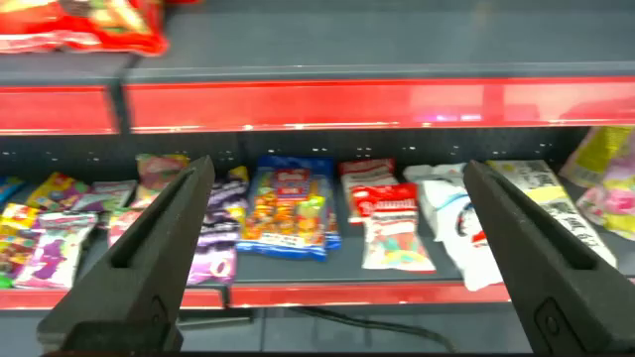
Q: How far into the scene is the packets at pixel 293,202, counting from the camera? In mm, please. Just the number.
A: 607
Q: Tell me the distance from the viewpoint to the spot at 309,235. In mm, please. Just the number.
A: 564
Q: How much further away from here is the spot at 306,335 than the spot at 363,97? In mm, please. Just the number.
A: 592
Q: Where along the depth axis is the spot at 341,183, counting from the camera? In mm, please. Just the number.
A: 676
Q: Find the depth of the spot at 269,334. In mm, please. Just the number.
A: 849
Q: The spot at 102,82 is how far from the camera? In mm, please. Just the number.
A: 257
